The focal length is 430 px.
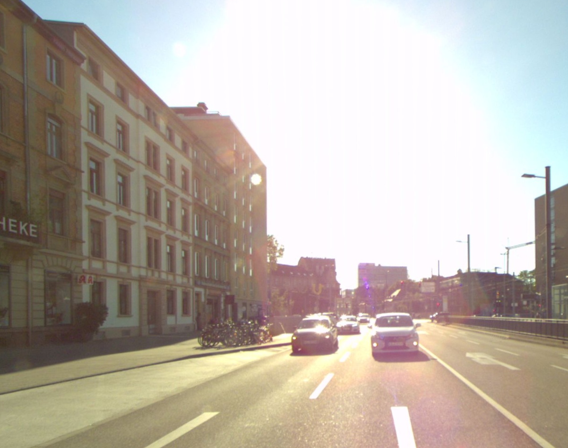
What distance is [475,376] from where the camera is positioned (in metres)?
9.34

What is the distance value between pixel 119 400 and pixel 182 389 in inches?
58.5

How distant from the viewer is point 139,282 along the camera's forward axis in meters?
31.1

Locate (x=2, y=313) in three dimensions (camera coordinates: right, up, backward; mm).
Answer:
(-11662, -4039, -21025)

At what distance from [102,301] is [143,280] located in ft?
12.9

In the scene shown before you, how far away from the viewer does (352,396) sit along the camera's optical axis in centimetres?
782

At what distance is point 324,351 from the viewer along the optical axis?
58.3 ft

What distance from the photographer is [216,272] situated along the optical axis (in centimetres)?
4466

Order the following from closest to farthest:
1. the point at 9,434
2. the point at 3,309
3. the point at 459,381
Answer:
the point at 9,434 → the point at 459,381 → the point at 3,309

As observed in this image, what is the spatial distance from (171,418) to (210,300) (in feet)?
133

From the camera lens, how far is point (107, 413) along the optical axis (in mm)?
7913

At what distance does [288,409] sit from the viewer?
7.15 meters

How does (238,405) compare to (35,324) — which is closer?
(238,405)

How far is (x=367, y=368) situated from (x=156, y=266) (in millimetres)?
24847

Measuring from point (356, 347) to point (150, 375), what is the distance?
10147 mm

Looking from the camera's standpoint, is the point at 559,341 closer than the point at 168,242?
Yes

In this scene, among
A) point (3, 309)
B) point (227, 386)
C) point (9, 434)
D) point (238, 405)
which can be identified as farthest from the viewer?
point (3, 309)

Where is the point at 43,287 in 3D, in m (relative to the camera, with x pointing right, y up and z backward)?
(-10.92, -3.20, -22.93)

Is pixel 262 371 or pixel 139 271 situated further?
pixel 139 271

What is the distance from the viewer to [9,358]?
56.9ft

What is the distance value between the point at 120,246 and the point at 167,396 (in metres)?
22.8

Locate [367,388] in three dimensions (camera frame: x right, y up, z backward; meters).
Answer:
(1.79, -3.47, -8.63)

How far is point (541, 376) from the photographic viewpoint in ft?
29.7
